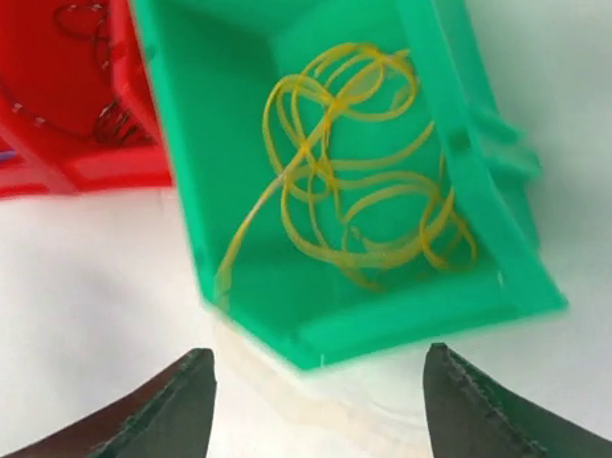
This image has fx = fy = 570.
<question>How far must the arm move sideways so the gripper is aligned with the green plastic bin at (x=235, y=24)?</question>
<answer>Left 3.6 cm.</answer>
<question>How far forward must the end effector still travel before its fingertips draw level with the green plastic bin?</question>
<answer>18.2 cm.</answer>
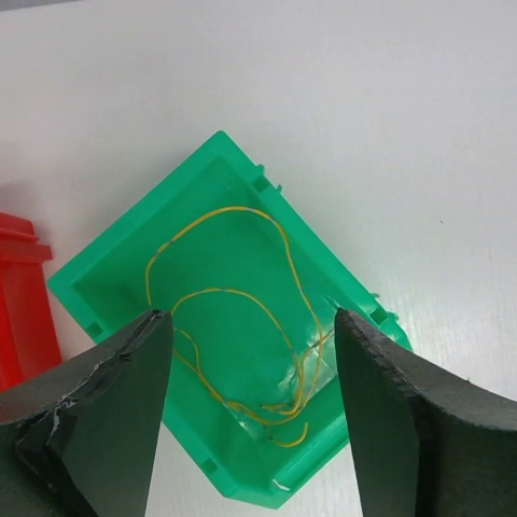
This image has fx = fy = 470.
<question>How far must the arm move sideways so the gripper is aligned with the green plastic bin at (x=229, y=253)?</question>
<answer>Left 1.8 cm.</answer>
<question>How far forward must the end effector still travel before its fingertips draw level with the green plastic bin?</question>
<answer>12.3 cm.</answer>
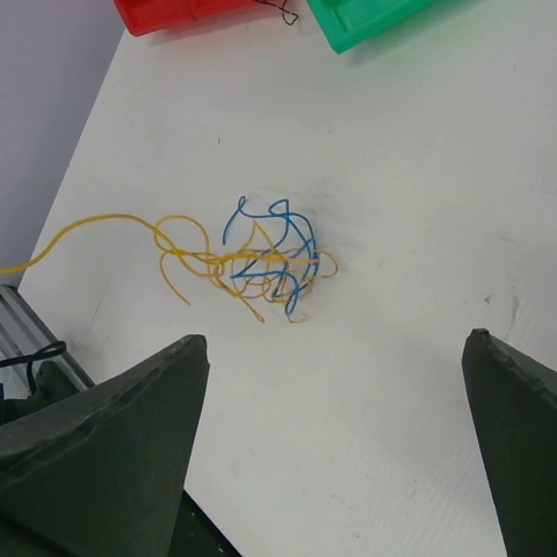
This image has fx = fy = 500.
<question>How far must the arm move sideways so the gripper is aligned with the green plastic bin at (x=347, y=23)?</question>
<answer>Right 1.3 cm.</answer>
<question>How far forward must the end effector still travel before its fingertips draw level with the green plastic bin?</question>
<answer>27.9 cm.</answer>
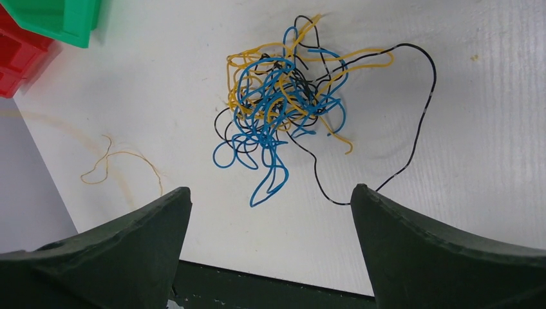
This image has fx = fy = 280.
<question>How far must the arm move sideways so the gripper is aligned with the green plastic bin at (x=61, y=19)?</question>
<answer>Left 27.7 cm.</answer>
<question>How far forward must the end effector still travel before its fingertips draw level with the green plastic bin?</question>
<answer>28.8 cm.</answer>
